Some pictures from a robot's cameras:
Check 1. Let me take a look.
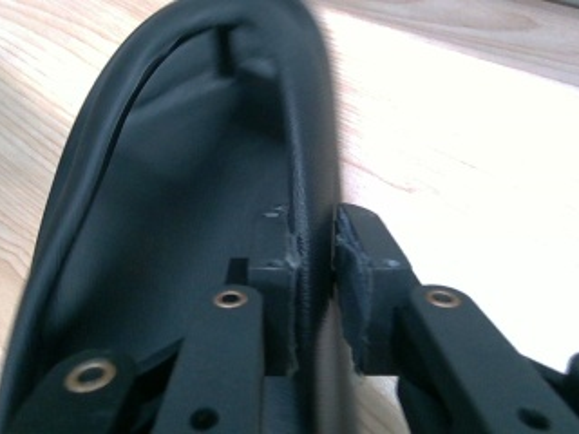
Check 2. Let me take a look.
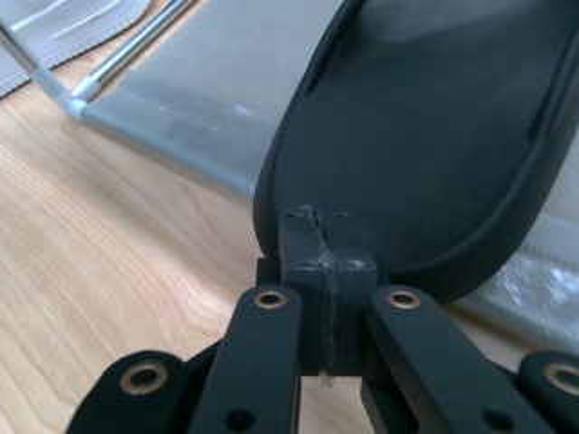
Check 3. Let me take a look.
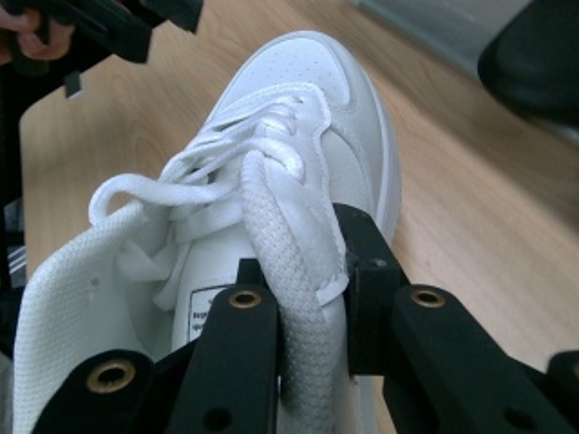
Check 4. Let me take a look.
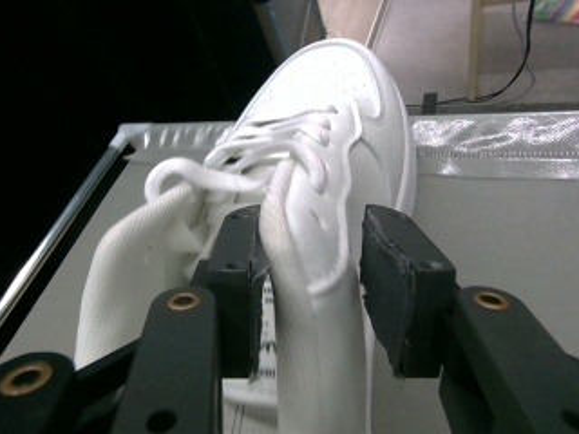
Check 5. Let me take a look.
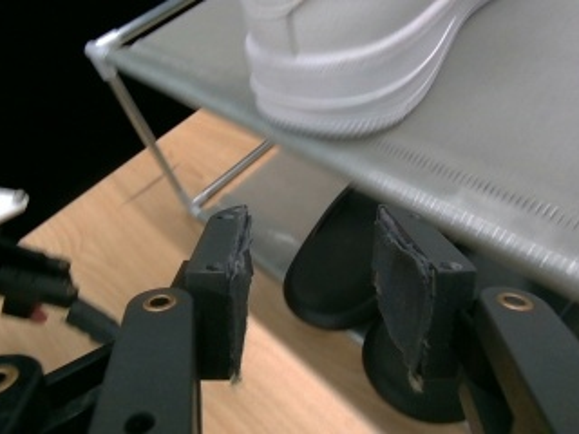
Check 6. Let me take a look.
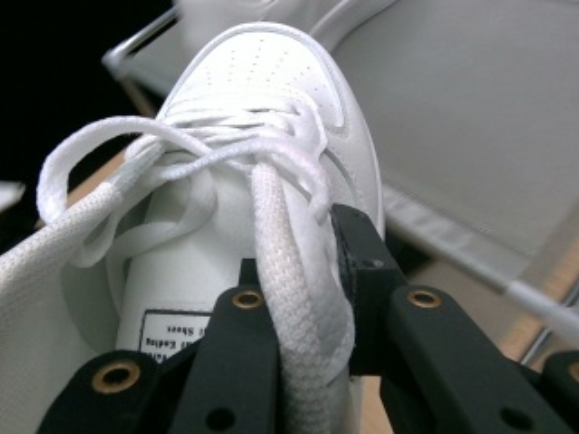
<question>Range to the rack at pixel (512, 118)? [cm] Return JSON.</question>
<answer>{"answer_cm": 24.1}</answer>
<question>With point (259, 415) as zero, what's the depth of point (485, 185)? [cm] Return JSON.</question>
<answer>{"answer_cm": 17.0}</answer>
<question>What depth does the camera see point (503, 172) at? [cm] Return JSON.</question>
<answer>{"answer_cm": 22.2}</answer>
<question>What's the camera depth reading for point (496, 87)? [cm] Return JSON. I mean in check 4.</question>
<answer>{"answer_cm": 131.9}</answer>
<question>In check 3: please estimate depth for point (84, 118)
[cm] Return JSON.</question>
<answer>{"answer_cm": 40.4}</answer>
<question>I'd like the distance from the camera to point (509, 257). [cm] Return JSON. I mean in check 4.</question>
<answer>{"answer_cm": 17.7}</answer>
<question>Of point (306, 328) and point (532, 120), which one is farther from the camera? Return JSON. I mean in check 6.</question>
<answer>{"answer": "point (532, 120)"}</answer>
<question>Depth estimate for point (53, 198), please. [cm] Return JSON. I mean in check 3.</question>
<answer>{"answer_cm": 35.1}</answer>
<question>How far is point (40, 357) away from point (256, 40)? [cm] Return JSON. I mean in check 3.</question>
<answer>{"answer_cm": 35.8}</answer>
